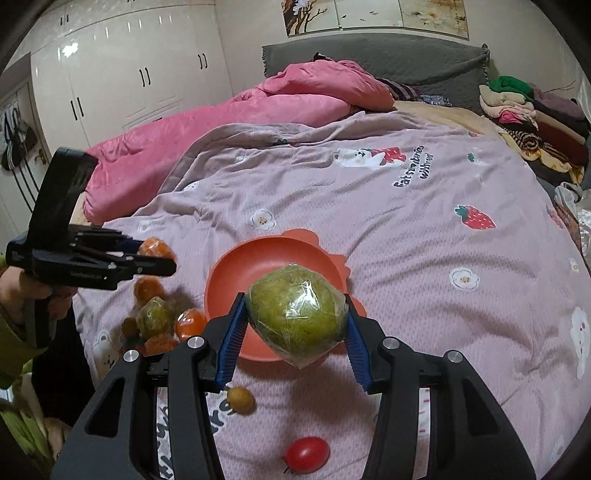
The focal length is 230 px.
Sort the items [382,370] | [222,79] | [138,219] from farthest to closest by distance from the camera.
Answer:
[222,79] → [138,219] → [382,370]

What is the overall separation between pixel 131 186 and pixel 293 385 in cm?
51.8

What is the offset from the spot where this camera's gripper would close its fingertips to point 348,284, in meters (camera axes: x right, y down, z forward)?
(0.056, 0.006, 0.094)

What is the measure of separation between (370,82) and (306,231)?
0.91m

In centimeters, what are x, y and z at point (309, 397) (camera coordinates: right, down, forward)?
(1.3, 12.0, 14.6)

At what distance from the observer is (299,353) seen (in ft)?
0.28

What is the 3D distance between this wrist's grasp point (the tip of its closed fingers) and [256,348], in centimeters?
8.7

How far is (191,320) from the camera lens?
7.66 inches

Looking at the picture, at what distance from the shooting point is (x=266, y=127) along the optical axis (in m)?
0.52

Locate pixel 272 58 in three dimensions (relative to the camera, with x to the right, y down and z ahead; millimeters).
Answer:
(-208, -1861, 1712)

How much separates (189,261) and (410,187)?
360mm

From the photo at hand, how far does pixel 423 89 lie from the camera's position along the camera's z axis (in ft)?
4.10

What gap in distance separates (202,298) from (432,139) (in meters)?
0.68

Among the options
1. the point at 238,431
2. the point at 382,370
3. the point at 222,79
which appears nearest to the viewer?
the point at 382,370

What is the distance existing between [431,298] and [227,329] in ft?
0.61

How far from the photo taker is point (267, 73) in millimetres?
1858

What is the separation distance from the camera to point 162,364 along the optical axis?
6.4 centimetres

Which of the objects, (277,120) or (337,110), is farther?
(337,110)

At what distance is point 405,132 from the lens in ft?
1.82

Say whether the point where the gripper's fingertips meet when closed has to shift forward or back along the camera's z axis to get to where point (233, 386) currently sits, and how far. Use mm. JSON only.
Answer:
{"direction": "forward", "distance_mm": 29}

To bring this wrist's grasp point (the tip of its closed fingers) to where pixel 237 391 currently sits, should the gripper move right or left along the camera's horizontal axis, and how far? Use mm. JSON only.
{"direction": "left", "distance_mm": 46}

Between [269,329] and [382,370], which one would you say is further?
[269,329]

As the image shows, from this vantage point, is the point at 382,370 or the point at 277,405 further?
the point at 277,405

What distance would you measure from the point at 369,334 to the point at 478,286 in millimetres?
180

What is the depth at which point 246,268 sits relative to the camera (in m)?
0.26

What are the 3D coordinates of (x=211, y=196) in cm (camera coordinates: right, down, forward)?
(-14.8, -8.5, 38.8)

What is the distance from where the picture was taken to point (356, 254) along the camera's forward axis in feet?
0.81
